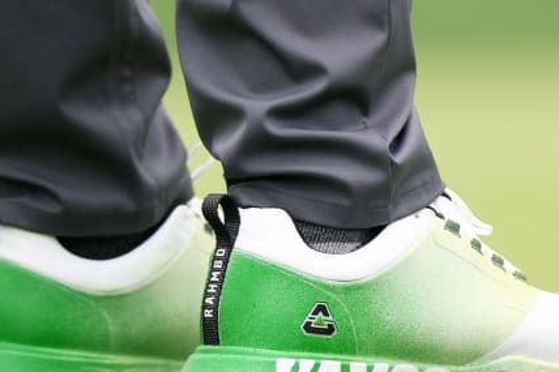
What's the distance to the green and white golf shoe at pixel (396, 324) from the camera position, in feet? 4.7 feet.
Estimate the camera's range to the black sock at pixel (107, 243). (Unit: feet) 5.2 feet.
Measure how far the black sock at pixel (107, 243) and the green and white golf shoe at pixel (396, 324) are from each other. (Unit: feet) 0.8 feet.
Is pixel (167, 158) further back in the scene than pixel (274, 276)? Yep.
